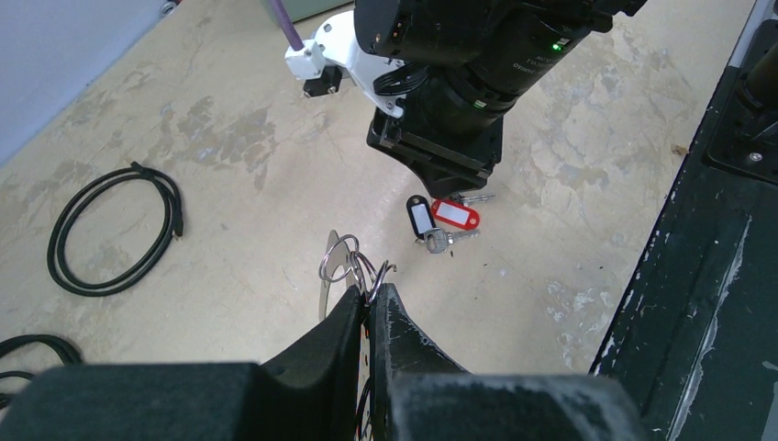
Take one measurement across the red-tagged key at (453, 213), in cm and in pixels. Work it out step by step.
Actual size: about 4.8 cm
Opposite edges: (432, 205), (478, 223)
Apparent size = sqrt((478 - 432)^2 + (223 - 205)^2) = 49 px
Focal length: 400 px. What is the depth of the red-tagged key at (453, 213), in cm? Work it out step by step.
Depth = focal length * actual size / apparent size = 400 * 4.8 / 49 = 39.2 cm
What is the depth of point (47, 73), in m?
0.532
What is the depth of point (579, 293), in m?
0.343
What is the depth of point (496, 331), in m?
0.339
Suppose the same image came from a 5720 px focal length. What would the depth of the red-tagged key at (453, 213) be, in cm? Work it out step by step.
Depth = focal length * actual size / apparent size = 5720 * 4.8 / 49 = 560.3 cm
